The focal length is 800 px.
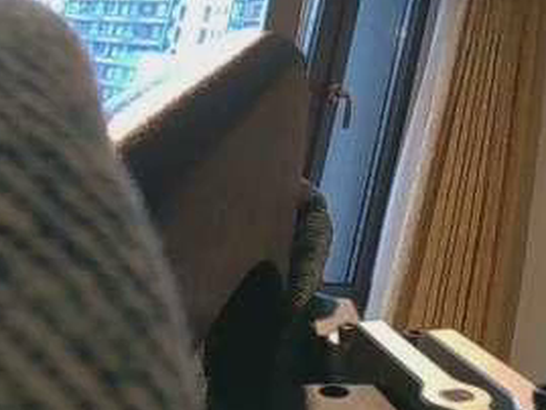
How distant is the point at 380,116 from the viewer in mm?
2565

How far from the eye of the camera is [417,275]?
2305 mm

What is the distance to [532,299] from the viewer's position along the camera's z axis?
261.4 centimetres

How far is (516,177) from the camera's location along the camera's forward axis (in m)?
2.535

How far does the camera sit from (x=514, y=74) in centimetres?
245.0
